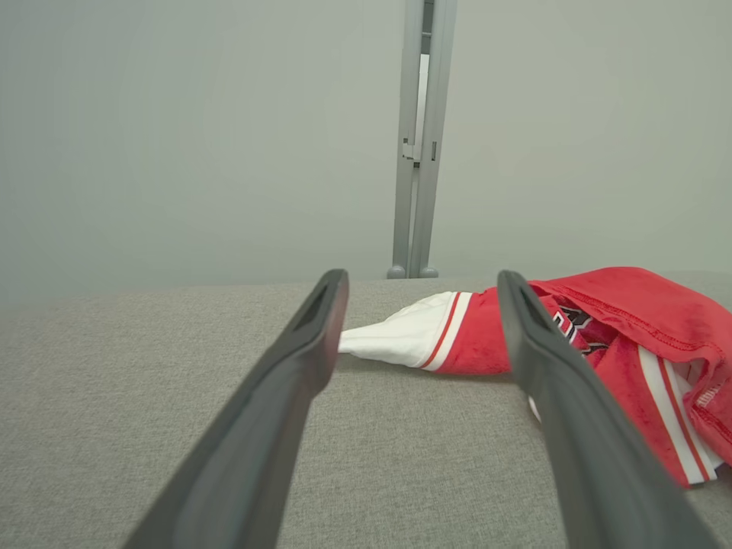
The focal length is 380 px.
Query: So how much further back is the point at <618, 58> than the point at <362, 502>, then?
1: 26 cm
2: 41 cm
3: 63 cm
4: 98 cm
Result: 2: 41 cm
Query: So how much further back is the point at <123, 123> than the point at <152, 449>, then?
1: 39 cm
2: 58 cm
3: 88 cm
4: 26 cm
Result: 1: 39 cm
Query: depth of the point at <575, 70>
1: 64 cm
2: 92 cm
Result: 1: 64 cm
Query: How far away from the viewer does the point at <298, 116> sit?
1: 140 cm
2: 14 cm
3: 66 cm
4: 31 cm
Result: 3: 66 cm
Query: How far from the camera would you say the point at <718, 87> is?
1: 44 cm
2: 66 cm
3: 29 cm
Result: 2: 66 cm
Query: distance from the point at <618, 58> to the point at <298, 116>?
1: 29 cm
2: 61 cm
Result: 2: 61 cm
